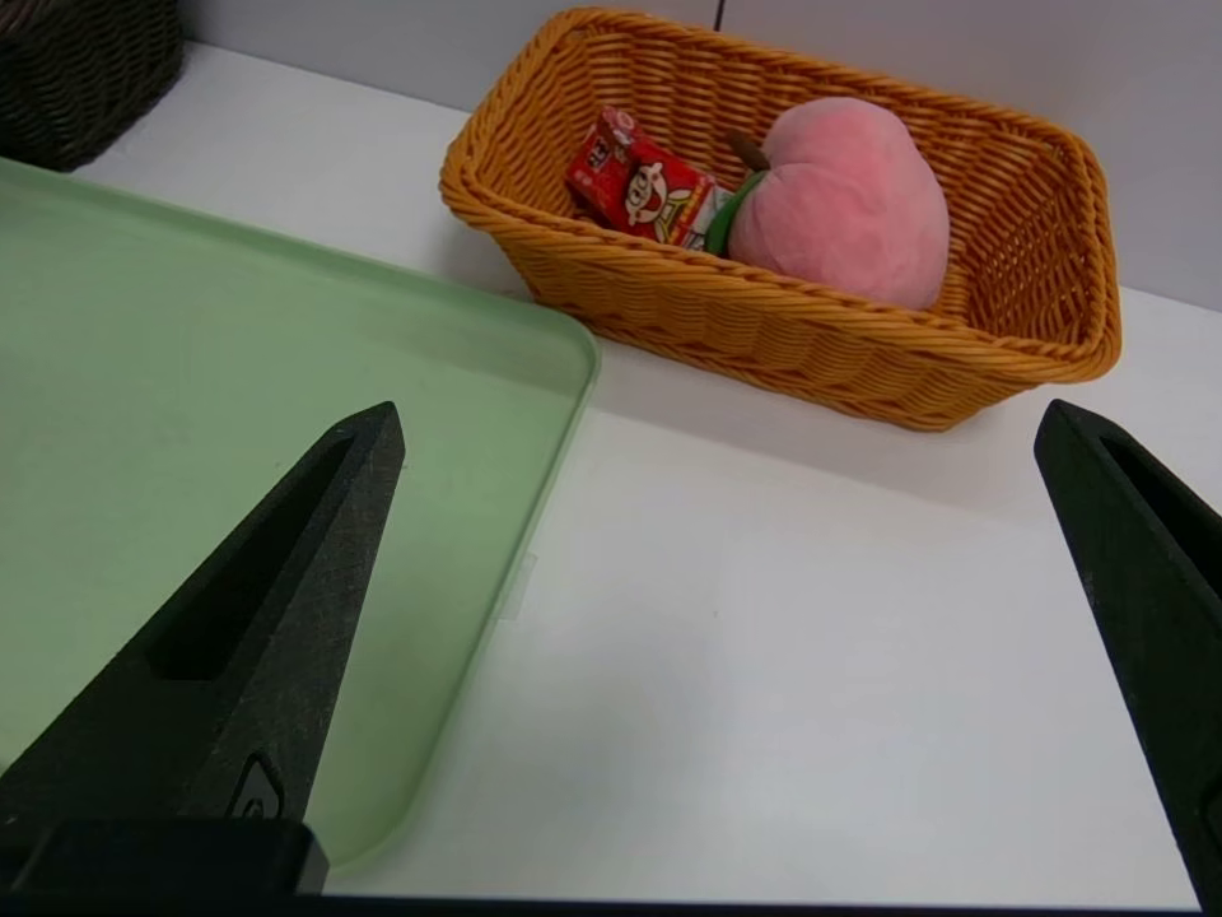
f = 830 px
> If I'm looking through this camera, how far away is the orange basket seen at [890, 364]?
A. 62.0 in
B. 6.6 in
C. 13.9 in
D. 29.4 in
C. 13.9 in
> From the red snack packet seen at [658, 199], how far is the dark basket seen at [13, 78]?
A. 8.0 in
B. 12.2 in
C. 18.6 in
B. 12.2 in
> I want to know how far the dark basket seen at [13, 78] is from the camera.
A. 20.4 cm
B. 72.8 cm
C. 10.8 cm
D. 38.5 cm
D. 38.5 cm
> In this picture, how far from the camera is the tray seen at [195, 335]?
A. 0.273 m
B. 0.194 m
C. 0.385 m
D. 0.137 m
C. 0.385 m
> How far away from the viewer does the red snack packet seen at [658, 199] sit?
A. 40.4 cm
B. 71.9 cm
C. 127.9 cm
A. 40.4 cm
